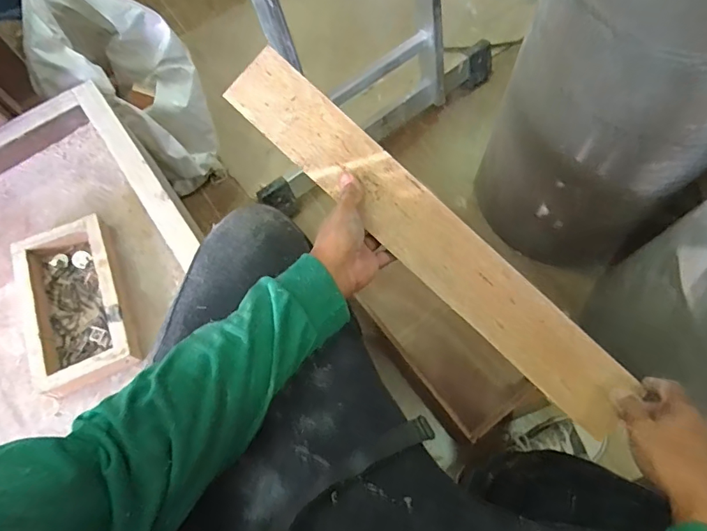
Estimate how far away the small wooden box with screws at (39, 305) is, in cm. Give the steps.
Endpoints: (49, 230), (89, 384)
Physical size ~ 21.2 cm
Apparent size = sqrt((89 - 49)**2 + (384 - 230)**2) = 159 px
Focal length ~ 470 px
Depth = focal length * physical size / apparent size = 470 * 21.2 / 159 = 62.7 cm
